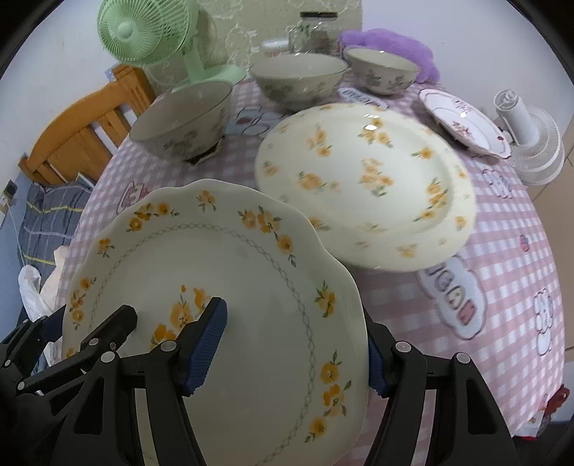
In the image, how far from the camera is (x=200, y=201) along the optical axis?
0.14 metres

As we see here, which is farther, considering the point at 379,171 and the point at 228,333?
the point at 379,171

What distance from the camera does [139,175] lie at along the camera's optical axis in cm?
24.9

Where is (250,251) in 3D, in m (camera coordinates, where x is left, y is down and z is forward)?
(0.020, 0.003, 0.128)

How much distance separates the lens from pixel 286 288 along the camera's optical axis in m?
0.12

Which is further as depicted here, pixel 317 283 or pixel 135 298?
pixel 135 298

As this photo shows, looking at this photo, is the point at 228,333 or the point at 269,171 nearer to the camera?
the point at 228,333

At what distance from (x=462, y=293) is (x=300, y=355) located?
15.1 cm

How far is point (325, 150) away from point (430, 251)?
5.66 inches

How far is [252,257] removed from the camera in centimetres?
12.7

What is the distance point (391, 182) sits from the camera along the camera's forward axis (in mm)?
190

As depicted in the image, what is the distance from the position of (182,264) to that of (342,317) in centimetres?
10.8

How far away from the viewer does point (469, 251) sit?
15.6 centimetres

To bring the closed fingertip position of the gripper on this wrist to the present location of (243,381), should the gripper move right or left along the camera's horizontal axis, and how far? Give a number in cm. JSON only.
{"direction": "left", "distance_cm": 2.5}

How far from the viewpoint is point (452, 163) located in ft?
0.53

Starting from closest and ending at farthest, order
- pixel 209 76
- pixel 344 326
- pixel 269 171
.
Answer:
1. pixel 344 326
2. pixel 269 171
3. pixel 209 76

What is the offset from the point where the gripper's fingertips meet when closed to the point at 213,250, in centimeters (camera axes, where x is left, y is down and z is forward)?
(4.7, -3.3, 0.7)

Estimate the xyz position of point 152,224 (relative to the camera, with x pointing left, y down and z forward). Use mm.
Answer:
(97, -16, 141)

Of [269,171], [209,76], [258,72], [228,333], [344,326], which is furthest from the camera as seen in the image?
[209,76]

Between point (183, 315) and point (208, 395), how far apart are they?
54 mm

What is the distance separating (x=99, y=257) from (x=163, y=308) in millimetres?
72

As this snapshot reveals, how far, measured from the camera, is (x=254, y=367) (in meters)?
0.11

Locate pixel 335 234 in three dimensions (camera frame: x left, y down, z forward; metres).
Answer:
(-0.033, -0.007, 0.141)

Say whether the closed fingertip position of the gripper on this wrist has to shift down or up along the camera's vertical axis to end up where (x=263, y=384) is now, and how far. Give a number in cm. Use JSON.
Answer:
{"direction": "down", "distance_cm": 3.9}

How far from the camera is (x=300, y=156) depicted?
0.646ft

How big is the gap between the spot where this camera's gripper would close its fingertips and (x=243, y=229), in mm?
53

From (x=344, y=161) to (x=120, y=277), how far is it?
0.747 feet
